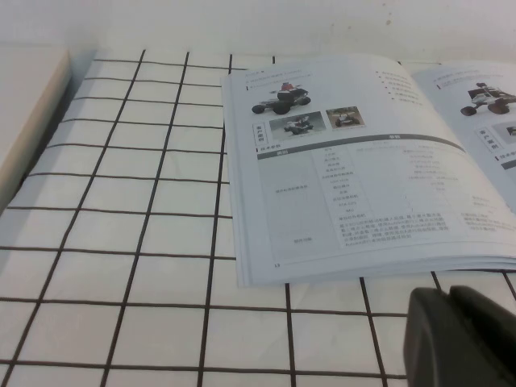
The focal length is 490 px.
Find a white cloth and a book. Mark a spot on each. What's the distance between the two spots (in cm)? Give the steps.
White cloth: at (122, 209), depth ≈ 34.3 cm
Book: at (363, 161), depth ≈ 37.9 cm
Offset in the image plane ≈ 18.1 cm
Depth offset = 37.9 - 34.3 = 3.6 cm
Distance = √(offset in the image plane² + depth offset²) = √(18.1² + 3.6²) = 18.5 cm
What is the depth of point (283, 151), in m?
0.397
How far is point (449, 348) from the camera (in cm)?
8.4
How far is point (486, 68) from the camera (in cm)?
51.9
